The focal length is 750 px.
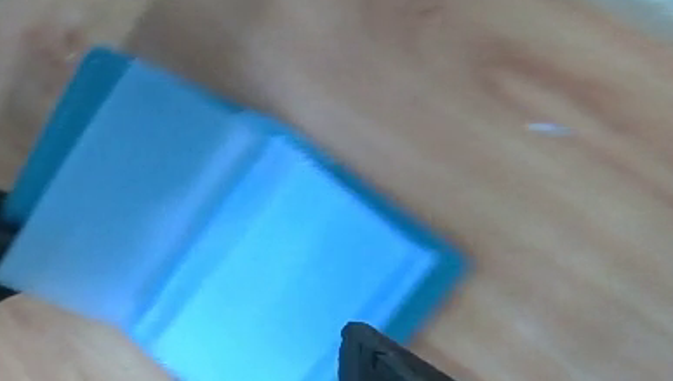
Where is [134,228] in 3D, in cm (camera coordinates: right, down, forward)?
(-7.3, 1.4, 26.2)

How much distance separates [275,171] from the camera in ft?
0.885

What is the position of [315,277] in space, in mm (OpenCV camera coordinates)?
(-8, 31, 268)

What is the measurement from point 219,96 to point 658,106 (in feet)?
0.470

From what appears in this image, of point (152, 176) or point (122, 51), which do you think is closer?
point (152, 176)

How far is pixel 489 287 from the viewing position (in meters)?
0.269

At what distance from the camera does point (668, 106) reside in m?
0.260

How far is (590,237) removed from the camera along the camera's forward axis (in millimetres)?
264

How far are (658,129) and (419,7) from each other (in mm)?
84

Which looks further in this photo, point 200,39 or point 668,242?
point 200,39

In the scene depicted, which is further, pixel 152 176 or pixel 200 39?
pixel 200 39

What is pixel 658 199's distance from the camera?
26.1 cm

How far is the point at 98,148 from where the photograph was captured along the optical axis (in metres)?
0.239

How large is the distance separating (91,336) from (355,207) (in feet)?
0.398

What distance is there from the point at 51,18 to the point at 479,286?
19.4cm

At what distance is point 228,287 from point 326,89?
0.080 m

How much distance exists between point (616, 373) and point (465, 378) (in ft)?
0.153

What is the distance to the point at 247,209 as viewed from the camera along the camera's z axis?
0.272m

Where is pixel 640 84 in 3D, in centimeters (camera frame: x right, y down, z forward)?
(9.2, -3.2, 26.1)

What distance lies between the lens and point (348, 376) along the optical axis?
0.471ft

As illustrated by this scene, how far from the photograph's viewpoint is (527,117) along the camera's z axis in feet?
0.873
